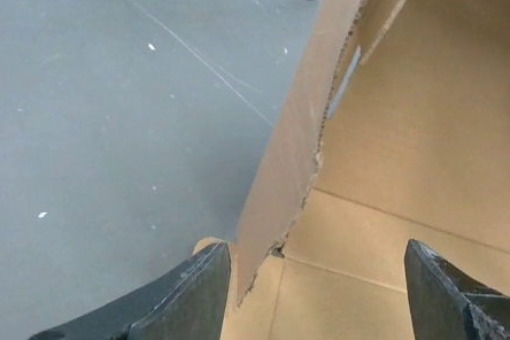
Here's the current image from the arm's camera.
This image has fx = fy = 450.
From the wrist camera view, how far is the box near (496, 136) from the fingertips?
The fingertips are 17.9 cm from the box near (496, 136).

